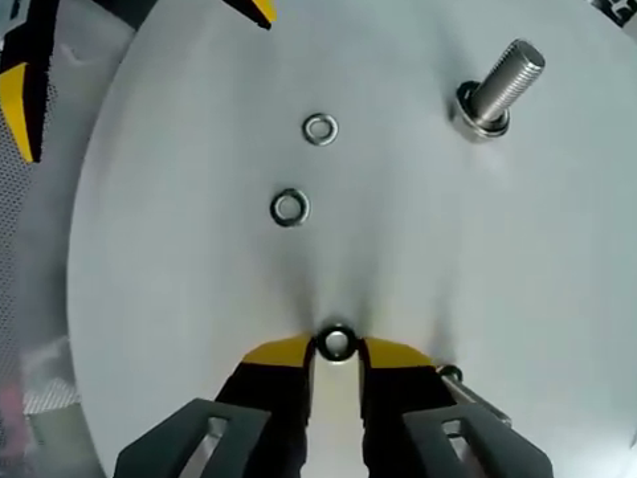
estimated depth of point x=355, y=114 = 14 cm
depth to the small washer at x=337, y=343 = 12 cm
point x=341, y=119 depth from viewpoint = 14 cm
